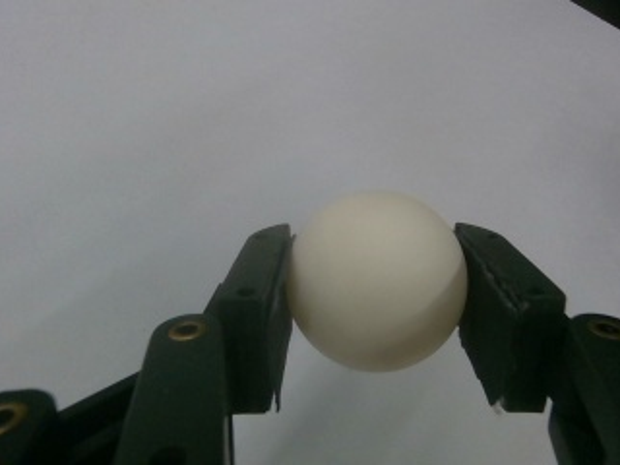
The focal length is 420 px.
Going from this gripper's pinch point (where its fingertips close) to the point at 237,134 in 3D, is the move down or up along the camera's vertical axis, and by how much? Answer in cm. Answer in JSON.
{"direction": "up", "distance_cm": 5.9}

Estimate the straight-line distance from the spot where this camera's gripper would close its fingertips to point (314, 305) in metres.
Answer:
0.04

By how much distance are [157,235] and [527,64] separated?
28.2 cm

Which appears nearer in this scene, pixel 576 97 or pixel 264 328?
pixel 264 328

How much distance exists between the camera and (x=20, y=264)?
6.76 inches

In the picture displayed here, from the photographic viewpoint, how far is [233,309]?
2.57 inches

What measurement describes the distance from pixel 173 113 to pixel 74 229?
0.08m

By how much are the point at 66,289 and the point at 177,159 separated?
77 mm

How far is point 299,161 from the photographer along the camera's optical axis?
220mm

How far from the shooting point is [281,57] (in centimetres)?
26.1

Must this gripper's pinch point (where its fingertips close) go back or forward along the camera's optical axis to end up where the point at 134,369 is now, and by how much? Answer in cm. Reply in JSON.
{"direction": "forward", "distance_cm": 4.5}

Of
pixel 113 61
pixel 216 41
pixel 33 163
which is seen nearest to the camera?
pixel 33 163

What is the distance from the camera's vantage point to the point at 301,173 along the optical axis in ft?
0.71

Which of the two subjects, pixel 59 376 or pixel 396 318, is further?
pixel 59 376

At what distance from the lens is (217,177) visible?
0.680ft

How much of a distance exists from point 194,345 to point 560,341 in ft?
0.18

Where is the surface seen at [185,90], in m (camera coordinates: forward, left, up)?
(0.234, 0.068, 0.078)

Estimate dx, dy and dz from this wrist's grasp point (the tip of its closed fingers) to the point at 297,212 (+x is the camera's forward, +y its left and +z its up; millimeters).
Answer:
(91, 21, 17)

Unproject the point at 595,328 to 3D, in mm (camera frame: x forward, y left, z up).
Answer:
(59, -42, -14)

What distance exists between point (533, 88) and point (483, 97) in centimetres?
4.6

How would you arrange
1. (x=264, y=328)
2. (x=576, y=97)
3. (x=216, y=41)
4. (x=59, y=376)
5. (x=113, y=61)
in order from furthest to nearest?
(x=576, y=97), (x=216, y=41), (x=113, y=61), (x=59, y=376), (x=264, y=328)

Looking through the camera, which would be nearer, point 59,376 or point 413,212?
point 413,212

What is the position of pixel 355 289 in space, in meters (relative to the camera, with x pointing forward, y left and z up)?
(0.072, -0.008, -0.010)

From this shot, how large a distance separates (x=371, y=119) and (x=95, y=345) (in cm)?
18.0

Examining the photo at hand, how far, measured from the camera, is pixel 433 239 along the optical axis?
0.07 meters

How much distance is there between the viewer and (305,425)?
15.6 centimetres

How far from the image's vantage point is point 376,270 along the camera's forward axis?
0.07 meters
